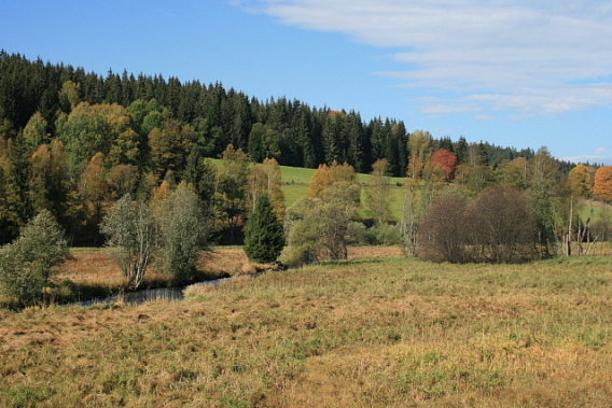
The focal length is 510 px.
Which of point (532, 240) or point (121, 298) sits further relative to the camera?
point (532, 240)

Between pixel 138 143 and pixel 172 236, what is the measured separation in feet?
155

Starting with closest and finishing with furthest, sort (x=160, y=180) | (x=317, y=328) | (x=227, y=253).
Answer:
(x=317, y=328)
(x=227, y=253)
(x=160, y=180)

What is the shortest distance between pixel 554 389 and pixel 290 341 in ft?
26.5

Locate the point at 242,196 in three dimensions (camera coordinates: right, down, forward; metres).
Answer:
(-9.09, -1.07, 72.95)

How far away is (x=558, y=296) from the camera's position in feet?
81.0

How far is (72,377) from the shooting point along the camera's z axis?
1241 centimetres

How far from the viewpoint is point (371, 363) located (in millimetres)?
13243

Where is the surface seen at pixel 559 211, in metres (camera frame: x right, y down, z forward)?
(28.53, 0.87, 57.87)

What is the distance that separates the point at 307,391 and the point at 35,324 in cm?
1380

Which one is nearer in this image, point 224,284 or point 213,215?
point 224,284

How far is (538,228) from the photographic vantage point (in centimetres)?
5101

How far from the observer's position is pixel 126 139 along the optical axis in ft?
253

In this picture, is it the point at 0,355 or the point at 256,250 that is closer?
the point at 0,355

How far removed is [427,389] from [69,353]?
34.2 ft

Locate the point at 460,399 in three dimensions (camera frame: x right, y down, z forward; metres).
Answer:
(3.09, 3.93, 10.17)

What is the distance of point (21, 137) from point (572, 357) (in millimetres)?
59510

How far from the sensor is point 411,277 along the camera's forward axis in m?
35.1

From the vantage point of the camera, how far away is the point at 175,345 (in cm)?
1613

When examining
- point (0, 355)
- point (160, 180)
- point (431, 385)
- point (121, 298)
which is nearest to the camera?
point (431, 385)

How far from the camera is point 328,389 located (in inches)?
441

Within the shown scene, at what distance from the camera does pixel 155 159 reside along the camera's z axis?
7658cm

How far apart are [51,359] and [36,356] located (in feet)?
2.01
